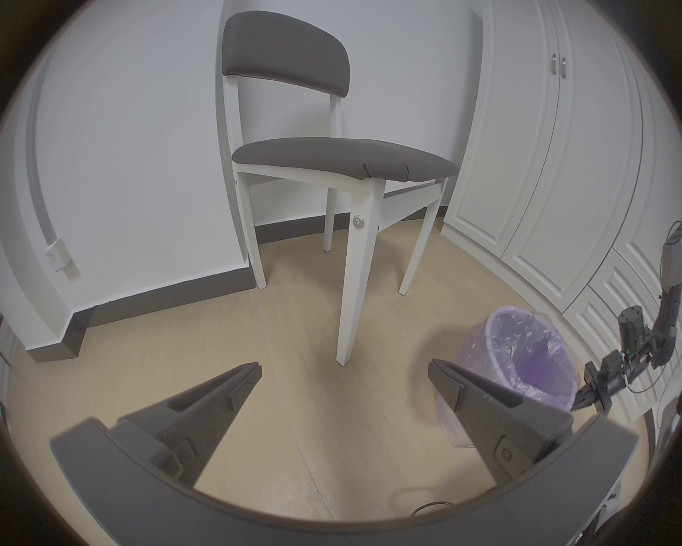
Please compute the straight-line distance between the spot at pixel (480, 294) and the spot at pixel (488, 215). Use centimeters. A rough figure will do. 41
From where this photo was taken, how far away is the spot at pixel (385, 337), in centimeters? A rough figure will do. 50
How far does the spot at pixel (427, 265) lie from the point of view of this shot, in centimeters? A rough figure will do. 78
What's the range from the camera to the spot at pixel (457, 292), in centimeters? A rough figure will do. 66
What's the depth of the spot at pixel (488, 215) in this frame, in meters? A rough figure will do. 0.73
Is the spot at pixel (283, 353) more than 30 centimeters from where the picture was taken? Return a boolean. True
